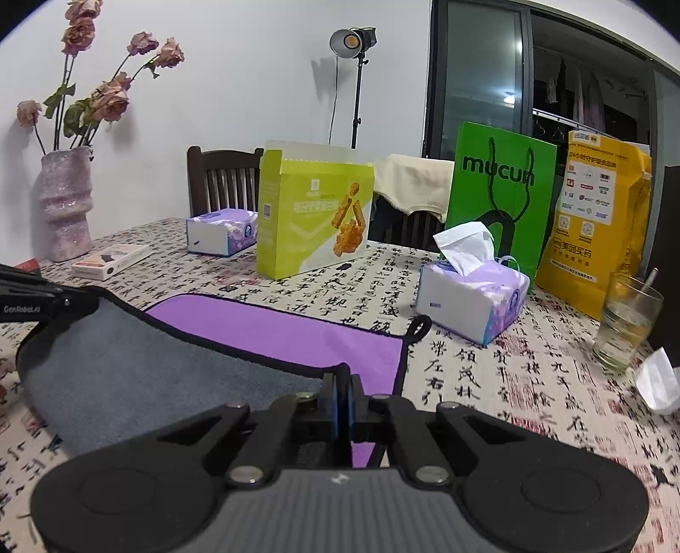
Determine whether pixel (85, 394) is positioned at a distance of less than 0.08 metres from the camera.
No
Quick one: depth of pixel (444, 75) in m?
1.537 metres.
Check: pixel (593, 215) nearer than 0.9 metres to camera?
Yes
